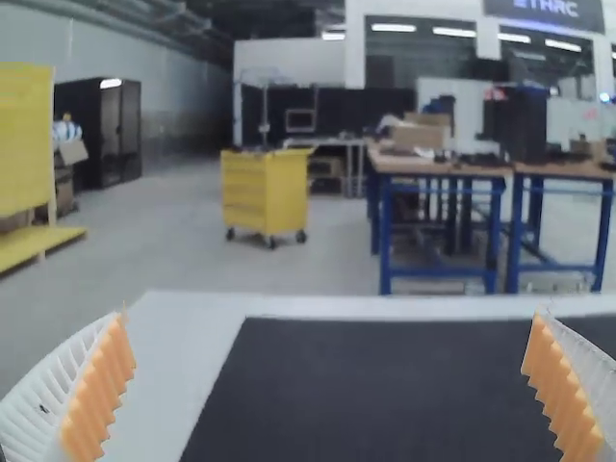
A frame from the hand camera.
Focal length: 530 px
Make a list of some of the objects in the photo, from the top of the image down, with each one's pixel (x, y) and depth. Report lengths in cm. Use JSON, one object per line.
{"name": "yellow wooden panel", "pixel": [26, 90], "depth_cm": 405.3}
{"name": "black server cabinet", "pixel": [107, 110], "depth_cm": 696.5}
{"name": "cardboard box", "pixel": [429, 119], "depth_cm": 429.7}
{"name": "cardboard box", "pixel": [409, 138], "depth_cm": 390.1}
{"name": "cardboard box", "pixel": [70, 153], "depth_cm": 575.7}
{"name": "cardboard box", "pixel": [323, 166], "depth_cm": 776.8}
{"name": "blue workbench", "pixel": [386, 175], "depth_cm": 316.8}
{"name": "yellow tool cart", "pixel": [266, 193], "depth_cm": 465.4}
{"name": "cardboard box", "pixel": [64, 193], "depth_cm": 569.1}
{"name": "cardboard box", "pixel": [8, 224], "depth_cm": 466.8}
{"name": "yellow wooden panel", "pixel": [17, 246], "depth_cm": 408.5}
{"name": "blue workbench", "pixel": [525, 254], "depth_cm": 405.7}
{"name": "black mat", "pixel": [285, 391], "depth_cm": 73.5}

